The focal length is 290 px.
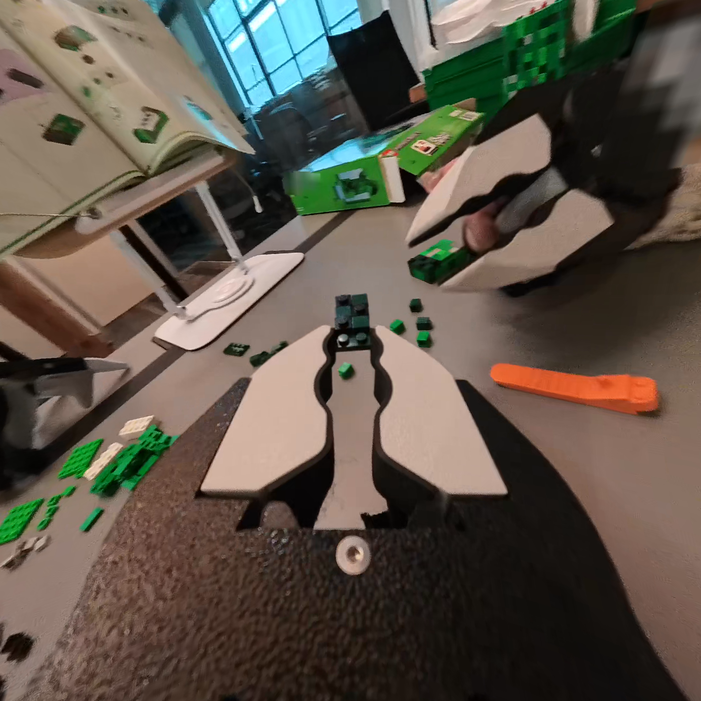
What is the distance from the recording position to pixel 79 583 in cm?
19.1

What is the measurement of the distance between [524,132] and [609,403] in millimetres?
143

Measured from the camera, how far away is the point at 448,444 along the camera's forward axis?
73 mm

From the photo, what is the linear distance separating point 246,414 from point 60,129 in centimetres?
38.5

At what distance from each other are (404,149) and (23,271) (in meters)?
3.635

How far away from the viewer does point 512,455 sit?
2.79 inches

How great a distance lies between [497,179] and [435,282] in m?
0.145

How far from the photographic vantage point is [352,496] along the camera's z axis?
0.548ft

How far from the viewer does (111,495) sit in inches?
9.39

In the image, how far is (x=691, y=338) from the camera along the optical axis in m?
0.160

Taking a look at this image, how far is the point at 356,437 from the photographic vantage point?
0.637 feet

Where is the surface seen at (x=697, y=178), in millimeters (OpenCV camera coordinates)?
(213, -106, 181)

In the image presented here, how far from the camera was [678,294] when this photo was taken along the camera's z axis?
182 millimetres

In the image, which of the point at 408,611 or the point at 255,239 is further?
the point at 255,239

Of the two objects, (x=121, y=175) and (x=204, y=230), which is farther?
(x=204, y=230)

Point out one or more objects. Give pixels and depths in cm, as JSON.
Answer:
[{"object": "orange brick separator", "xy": [576, 389], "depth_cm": 15.8}, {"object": "grey table", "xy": [577, 457], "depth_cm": 14.1}, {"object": "stand", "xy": [227, 299], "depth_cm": 43.5}, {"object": "dark green brick assembly", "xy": [352, 322], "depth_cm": 13.4}, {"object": "open instruction booklet", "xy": [95, 95], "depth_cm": 29.4}, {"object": "green box", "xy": [341, 186], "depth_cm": 52.4}]

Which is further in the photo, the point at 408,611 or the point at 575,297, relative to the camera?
the point at 575,297

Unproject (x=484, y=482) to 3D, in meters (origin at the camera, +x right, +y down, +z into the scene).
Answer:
(0.030, 0.029, 0.065)
